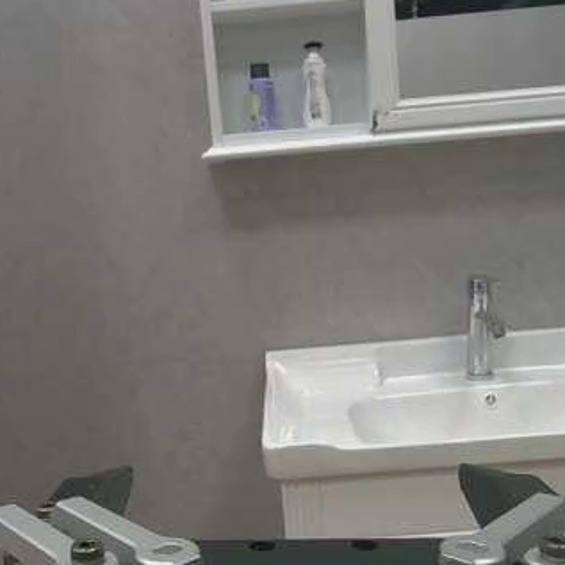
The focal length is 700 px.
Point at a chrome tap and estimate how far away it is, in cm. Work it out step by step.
Location: (485, 327)
Opposite edges: (484, 379), (488, 277)
Size in the image = √((488 - 484)² + (379 - 277)²) = 102 px
Actual size ≈ 18.9 cm
Distance from the camera = focal length · actual size / size in the image = 700 · 18.9 / 102 = 129.7 cm
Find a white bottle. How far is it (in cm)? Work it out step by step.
Location: (316, 104)
Opposite edges: (317, 41), (317, 127)
Size in the image = 127 - 41 = 86 px
Actual size ≈ 14.9 cm
Distance from the camera = focal length · actual size / size in the image = 700 · 14.9 / 86 = 121.3 cm
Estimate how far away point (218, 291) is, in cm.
135.5
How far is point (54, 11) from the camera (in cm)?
128.3
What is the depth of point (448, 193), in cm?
131.4
